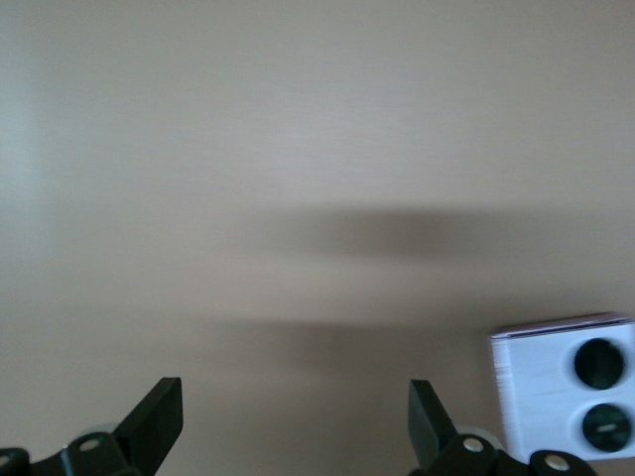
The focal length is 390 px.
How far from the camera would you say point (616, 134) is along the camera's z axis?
0.211m

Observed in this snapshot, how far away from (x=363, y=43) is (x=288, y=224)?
116 mm

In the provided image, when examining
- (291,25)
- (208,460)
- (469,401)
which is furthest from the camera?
(208,460)

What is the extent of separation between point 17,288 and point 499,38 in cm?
36.2

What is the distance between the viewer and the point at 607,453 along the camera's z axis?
232 mm

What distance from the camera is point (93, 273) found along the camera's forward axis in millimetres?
271

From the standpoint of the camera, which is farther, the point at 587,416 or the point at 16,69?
the point at 16,69

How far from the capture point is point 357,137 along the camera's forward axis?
230 millimetres

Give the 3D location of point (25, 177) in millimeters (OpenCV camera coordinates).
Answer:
(-206, -46, 266)

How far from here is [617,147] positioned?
21.2cm

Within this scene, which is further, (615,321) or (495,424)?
(495,424)

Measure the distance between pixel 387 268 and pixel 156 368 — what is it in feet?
0.593

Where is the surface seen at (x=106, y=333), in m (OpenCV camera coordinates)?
(-0.155, 0.066, 0.277)

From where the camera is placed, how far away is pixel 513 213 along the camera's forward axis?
0.740 feet

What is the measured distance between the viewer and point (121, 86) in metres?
0.245

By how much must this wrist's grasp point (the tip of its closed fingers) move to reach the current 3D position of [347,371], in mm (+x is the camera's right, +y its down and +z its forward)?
(28, 24, 92)

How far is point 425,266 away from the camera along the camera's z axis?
0.780 feet

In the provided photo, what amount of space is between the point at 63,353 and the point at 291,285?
18.6 cm

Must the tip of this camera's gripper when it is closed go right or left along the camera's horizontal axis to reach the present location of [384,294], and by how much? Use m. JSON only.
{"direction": "right", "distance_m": 0.051}

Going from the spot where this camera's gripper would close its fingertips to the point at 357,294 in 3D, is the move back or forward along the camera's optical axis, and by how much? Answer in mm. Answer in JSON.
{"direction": "forward", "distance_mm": 82}

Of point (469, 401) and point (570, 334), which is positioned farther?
point (469, 401)

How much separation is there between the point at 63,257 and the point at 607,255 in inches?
13.97

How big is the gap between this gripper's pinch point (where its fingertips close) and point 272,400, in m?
0.117

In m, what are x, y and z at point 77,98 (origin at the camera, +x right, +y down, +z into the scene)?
(-0.160, -0.095, 0.251)

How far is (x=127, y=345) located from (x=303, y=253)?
148 mm

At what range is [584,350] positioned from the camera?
226 mm

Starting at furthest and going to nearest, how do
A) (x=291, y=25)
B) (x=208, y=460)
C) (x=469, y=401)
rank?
1. (x=208, y=460)
2. (x=469, y=401)
3. (x=291, y=25)
